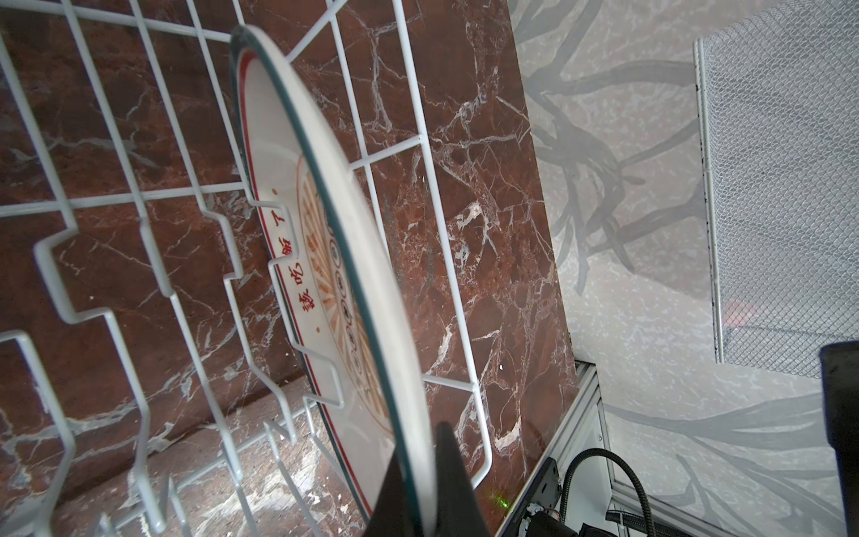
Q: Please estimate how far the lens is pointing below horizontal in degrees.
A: 48
